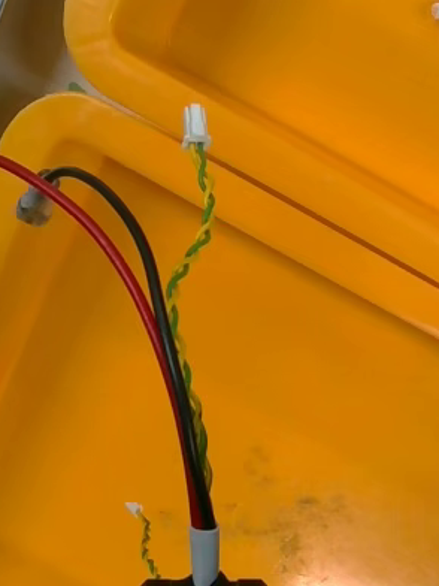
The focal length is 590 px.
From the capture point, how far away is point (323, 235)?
0.19m

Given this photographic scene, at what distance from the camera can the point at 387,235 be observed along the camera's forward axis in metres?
0.19

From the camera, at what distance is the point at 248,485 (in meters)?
0.29

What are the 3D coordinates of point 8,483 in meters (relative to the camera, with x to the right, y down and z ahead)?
(-0.113, 0.102, 0.309)

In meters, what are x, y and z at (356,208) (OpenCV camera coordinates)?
(0.044, -0.027, 0.191)

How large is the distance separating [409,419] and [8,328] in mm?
191

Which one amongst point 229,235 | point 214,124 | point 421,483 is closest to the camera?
point 214,124

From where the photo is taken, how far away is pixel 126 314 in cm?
27.7

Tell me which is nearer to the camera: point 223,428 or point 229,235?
point 229,235

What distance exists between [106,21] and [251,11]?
0.08 m

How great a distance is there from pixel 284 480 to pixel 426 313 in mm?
133

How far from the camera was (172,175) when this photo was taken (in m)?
0.19

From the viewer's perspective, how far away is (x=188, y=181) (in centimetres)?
19.3

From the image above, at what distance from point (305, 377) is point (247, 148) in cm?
12.6

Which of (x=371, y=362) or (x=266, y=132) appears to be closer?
(x=266, y=132)

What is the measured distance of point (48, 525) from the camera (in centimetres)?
31.4

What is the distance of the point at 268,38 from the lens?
0.783 feet

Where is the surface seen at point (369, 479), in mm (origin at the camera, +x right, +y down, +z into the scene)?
(73, 91, 287)

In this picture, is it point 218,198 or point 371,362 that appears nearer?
point 218,198

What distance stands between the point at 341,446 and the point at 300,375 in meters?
0.04

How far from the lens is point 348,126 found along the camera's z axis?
245 millimetres

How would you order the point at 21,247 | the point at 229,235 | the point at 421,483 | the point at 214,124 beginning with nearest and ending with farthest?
the point at 214,124, the point at 21,247, the point at 229,235, the point at 421,483

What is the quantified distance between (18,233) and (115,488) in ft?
0.52
